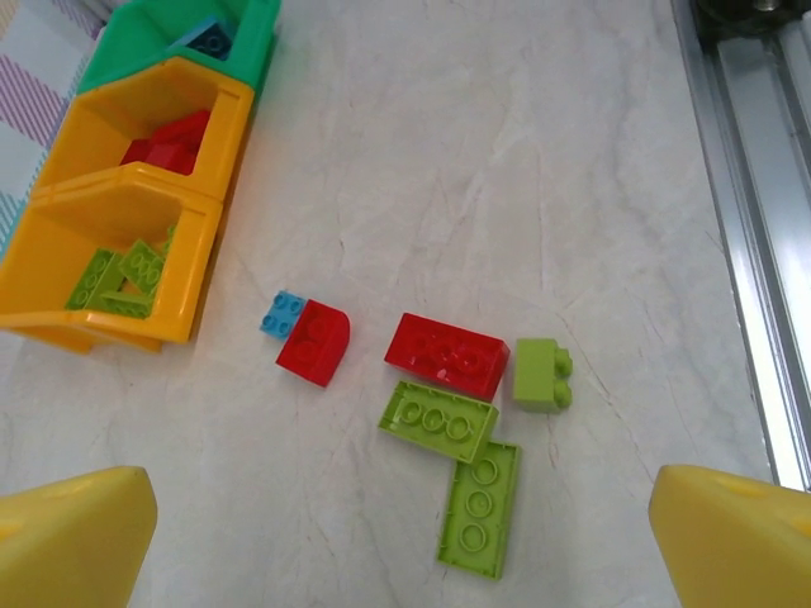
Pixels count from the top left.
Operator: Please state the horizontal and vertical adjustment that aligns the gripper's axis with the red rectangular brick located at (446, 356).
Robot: Right by 27 mm, down by 75 mm
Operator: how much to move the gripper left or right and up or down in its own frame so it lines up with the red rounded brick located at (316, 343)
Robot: Left by 52 mm, down by 88 mm
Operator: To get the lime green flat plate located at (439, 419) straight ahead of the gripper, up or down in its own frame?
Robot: Down
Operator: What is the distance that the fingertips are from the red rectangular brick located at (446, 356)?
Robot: 187 mm
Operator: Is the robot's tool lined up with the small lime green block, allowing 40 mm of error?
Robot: No
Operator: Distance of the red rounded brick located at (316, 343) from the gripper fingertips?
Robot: 230 mm
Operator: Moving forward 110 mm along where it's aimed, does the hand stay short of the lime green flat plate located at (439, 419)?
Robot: Yes
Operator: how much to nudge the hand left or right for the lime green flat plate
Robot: Right by 22 mm
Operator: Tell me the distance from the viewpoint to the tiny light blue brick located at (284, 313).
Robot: 339 mm
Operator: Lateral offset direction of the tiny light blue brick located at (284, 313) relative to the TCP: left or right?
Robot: Left
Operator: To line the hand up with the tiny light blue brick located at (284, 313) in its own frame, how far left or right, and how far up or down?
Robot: Left by 78 mm, down by 81 mm
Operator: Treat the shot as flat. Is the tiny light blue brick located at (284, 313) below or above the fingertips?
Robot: Above
